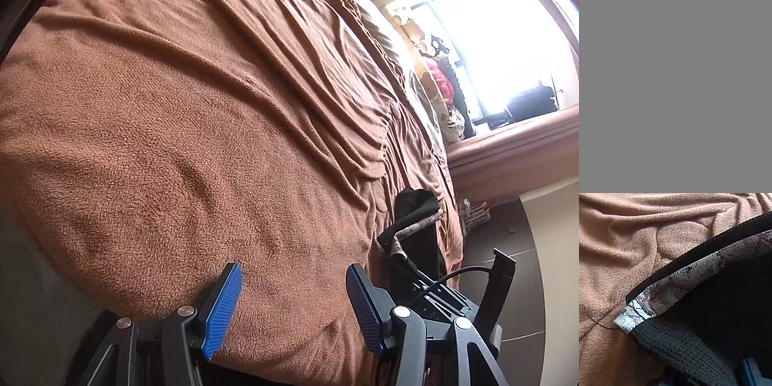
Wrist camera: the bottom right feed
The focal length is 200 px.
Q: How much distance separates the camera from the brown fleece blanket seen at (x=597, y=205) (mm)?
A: Along the camera's viewing axis, the brown fleece blanket seen at (x=597, y=205) is 205 millimetres out.
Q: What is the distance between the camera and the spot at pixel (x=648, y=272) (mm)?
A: Measured from the camera, the spot at pixel (x=648, y=272) is 160 millimetres away.
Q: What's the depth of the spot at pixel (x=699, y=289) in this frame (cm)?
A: The distance from the camera to the spot at pixel (x=699, y=289) is 13.3 centimetres.
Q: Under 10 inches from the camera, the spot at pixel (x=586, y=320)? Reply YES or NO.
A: YES.
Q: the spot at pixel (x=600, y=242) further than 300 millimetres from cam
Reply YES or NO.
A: NO.
